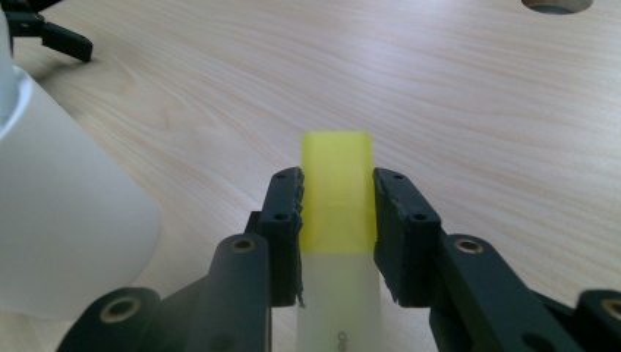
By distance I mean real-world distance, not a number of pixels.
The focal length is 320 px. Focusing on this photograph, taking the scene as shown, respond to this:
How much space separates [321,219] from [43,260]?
0.388 ft

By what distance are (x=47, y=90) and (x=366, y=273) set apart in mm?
367

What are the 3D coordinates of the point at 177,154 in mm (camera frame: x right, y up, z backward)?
(-93, 15, -223)

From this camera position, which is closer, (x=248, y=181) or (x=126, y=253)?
(x=126, y=253)

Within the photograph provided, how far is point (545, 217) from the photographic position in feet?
0.510

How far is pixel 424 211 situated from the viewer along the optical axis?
0.075m

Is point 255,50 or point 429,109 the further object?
point 255,50

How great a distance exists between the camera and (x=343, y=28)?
28.7 cm

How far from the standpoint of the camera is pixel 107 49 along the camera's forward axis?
0.339 meters

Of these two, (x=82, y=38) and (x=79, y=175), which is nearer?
(x=79, y=175)

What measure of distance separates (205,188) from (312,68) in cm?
13.1

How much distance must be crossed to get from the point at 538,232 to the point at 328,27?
0.771ft

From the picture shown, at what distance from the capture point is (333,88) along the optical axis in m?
0.239

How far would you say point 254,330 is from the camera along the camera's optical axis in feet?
0.158

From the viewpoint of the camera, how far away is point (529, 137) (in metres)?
0.186

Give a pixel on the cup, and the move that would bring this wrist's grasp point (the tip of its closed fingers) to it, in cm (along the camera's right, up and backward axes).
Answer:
(59, 204), offset (-10.8, -0.5, -1.2)

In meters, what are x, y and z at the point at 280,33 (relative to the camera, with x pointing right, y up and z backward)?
(-0.028, 0.134, -0.300)

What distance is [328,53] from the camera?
26.7 cm

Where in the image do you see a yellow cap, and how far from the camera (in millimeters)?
[339, 192], 95 millimeters
